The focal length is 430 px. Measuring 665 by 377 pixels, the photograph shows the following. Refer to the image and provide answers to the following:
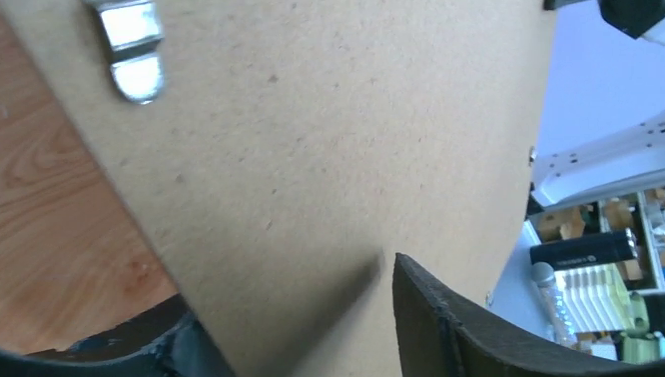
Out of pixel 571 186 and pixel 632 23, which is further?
pixel 571 186

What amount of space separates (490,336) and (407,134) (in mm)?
81

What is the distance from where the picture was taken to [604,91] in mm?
847

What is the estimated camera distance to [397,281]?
0.133 meters

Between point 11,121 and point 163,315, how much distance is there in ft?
0.864

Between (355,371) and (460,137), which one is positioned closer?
(355,371)

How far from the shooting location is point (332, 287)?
12.4 cm

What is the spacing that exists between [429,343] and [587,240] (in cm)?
101.4

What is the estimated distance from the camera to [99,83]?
6.1 centimetres

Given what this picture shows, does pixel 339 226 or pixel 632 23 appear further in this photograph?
pixel 632 23

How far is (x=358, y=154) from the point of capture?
12.3 centimetres

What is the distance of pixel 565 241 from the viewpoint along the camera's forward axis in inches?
38.71

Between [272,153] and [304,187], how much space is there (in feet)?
0.046

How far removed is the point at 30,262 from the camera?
260mm

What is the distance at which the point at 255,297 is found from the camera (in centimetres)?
9.7

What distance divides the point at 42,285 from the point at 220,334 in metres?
0.235

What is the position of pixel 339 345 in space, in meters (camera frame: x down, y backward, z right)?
(0.050, -0.134, 0.002)

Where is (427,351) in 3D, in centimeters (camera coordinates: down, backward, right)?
(3.7, -9.7, 2.2)

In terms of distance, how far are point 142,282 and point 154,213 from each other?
0.886 ft

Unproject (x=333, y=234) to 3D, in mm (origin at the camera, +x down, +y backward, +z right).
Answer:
(13, -120, 0)

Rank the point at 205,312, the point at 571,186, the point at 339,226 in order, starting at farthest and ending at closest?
the point at 571,186, the point at 339,226, the point at 205,312

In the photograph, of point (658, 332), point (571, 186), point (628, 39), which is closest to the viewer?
point (571, 186)

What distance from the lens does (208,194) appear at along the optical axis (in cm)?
8.1
